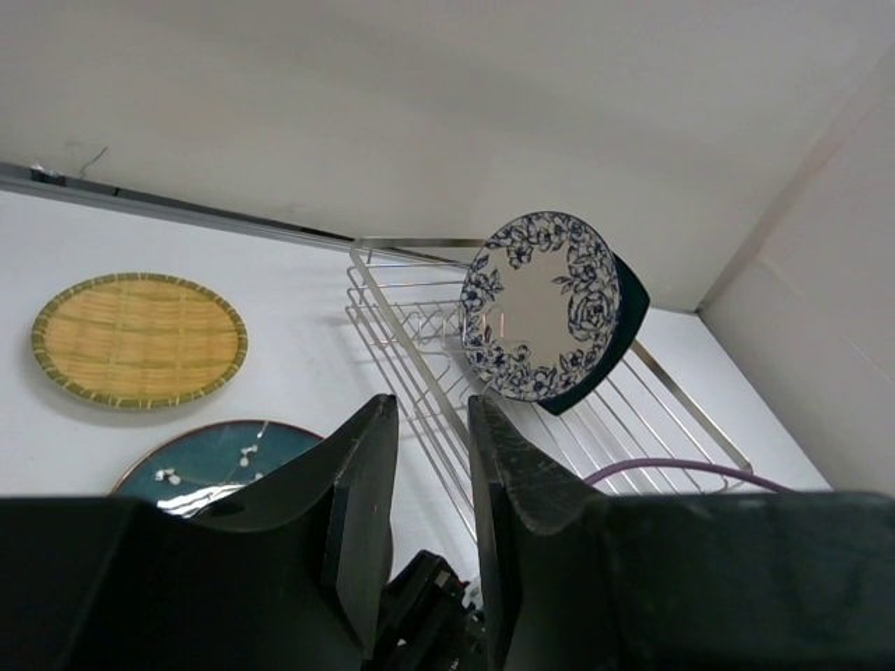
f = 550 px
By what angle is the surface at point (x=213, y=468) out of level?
13 deg

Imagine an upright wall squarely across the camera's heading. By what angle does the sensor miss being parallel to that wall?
37 deg

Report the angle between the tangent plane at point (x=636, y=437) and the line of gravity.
86 deg

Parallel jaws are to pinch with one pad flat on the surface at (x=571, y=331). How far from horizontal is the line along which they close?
16 deg

